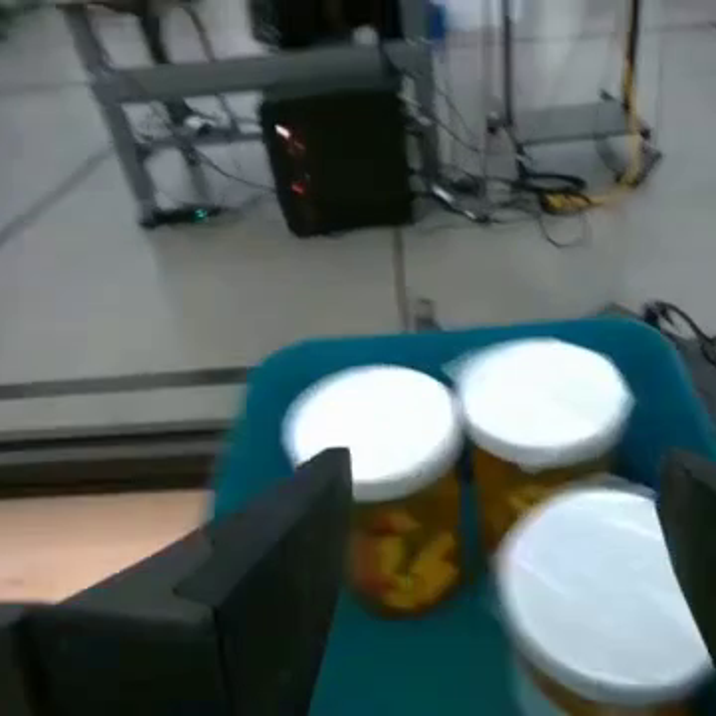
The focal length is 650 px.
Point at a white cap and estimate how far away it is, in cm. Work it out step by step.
Location: (378, 408)
Opposite edges: (287, 450), (455, 417)
Apparent size = √((455 − 287)² + (450 − 417)²) = 171 px
Actual size ≈ 4.4 cm
Distance from the camera = focal length × actual size / apparent size = 650 × 4.4 / 171 = 16.7 cm
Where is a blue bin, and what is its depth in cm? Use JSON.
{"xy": [412, 667], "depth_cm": 18.1}
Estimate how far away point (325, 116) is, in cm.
216.7
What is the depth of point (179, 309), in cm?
202.0
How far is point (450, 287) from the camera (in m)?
1.970
